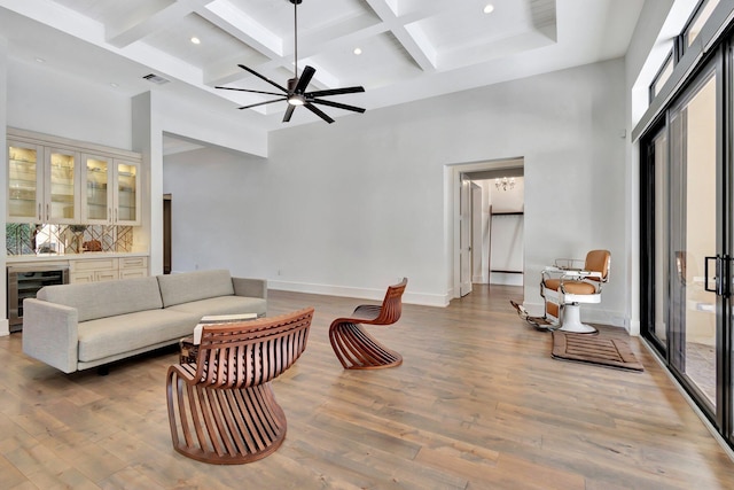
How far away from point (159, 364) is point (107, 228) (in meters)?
3.75

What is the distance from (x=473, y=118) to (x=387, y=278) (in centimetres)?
308

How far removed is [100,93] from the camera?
18.2ft

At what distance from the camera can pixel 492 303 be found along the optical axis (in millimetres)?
6242

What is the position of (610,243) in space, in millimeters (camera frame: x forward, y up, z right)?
(4793, 16, 3300)

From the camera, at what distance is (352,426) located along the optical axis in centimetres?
221

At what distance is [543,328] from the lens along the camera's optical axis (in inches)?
173

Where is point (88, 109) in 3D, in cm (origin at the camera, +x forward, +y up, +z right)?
(542, 207, -426)

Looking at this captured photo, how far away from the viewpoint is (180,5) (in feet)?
12.2

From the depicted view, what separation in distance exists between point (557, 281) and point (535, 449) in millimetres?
2866

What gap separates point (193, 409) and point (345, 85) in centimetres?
544

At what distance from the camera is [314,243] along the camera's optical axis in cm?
738

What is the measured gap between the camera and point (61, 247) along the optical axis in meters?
5.31

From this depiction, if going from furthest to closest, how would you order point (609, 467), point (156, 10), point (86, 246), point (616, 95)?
point (86, 246), point (616, 95), point (156, 10), point (609, 467)

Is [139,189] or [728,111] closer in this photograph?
[728,111]

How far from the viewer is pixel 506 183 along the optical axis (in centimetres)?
898

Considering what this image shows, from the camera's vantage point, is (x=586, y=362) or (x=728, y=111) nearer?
(x=728, y=111)

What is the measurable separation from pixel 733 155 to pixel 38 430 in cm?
433

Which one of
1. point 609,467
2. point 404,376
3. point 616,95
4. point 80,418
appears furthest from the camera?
point 616,95

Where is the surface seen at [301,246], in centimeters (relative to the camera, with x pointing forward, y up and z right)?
(755, -2, -141)

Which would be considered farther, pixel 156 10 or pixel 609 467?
pixel 156 10

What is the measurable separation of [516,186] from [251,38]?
279 inches

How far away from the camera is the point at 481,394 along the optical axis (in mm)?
2672
